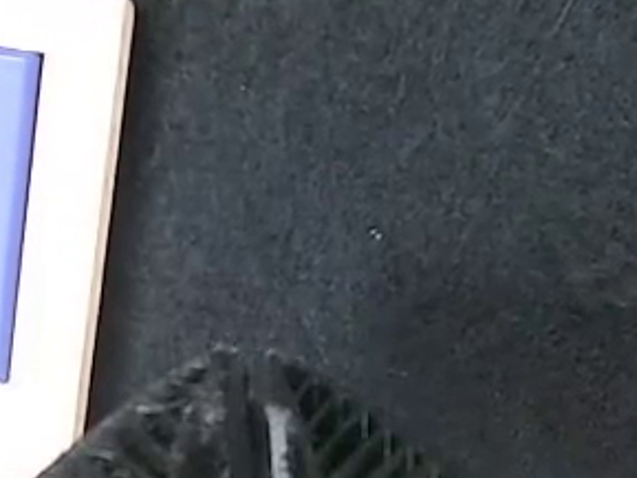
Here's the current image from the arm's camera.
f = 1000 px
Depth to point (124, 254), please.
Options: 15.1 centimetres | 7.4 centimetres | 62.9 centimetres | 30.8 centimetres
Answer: 15.1 centimetres
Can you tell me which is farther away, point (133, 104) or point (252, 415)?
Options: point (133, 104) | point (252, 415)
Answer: point (133, 104)
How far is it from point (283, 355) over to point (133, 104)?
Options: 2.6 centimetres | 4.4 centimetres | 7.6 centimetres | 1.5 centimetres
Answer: 4.4 centimetres
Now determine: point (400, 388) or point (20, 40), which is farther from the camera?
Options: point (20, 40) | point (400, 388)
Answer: point (400, 388)
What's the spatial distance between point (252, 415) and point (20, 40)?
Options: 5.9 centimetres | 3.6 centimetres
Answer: 5.9 centimetres
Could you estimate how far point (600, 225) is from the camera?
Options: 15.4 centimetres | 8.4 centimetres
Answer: 15.4 centimetres
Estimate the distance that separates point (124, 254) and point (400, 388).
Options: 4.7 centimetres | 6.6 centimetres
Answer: 4.7 centimetres
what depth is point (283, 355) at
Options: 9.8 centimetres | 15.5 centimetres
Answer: 15.5 centimetres
